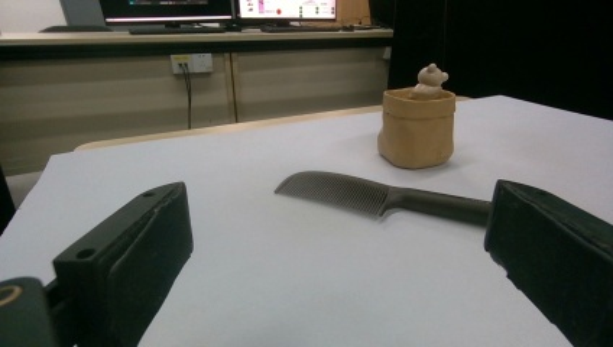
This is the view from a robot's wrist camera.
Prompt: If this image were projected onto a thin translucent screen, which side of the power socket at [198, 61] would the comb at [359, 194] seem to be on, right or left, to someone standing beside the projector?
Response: right

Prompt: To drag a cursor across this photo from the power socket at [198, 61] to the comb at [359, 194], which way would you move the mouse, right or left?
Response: right

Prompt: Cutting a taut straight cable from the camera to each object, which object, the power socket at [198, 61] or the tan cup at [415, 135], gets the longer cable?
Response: the power socket

